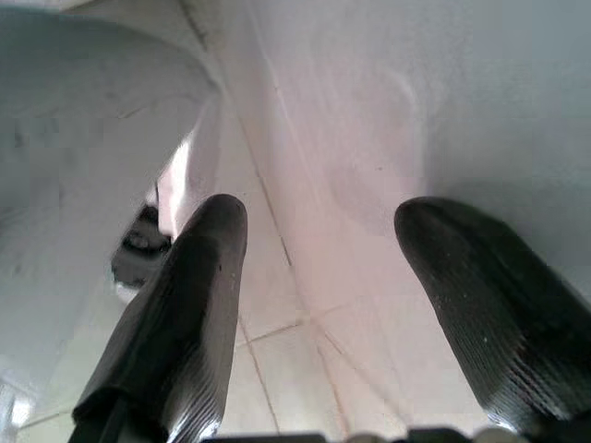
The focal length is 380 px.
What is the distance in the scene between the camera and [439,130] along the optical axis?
3.78 inches

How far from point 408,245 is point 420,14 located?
0.179 feet

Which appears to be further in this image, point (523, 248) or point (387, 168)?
point (387, 168)

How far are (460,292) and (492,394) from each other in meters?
0.018

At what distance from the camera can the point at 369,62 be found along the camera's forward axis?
10.8cm

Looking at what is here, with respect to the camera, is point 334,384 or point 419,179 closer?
point 419,179

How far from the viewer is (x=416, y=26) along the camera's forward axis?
0.285ft

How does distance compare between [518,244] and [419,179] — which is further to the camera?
[419,179]

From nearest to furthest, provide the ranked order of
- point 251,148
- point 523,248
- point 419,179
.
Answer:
point 523,248 < point 419,179 < point 251,148

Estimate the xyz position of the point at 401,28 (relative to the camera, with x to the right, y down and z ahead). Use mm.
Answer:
(27, -46, 92)

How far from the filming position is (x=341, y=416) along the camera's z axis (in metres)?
0.536

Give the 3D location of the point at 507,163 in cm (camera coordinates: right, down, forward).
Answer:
(4.5, -1.0, 7.9)

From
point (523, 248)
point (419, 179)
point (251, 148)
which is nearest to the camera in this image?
point (523, 248)

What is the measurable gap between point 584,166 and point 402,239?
4.3 centimetres

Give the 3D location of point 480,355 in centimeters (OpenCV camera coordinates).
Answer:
(3.4, 2.6, 6.8)

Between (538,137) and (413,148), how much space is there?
0.039 meters

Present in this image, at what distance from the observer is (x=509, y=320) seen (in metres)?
0.061

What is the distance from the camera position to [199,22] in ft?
1.623

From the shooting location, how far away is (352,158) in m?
0.140

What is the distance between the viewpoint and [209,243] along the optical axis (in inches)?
2.78

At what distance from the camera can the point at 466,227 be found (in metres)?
0.072

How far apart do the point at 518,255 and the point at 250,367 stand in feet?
1.746
